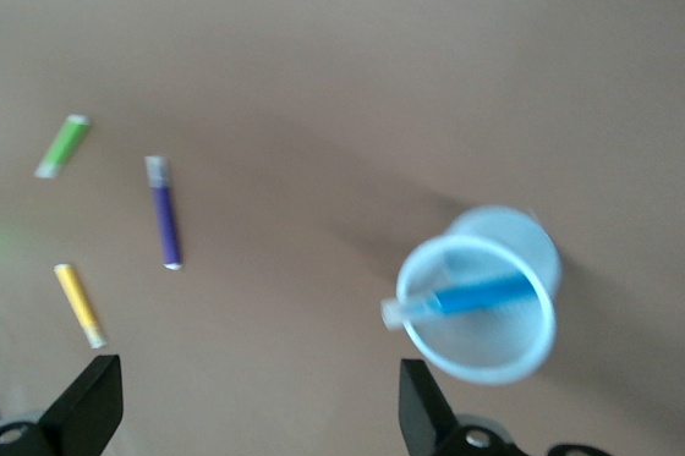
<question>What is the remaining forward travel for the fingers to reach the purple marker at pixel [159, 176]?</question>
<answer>Approximately 0.382 m.</answer>
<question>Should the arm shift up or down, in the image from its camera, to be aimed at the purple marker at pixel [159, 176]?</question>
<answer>Up.</answer>
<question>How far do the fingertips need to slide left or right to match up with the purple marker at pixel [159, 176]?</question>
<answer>0.141 m left.</answer>
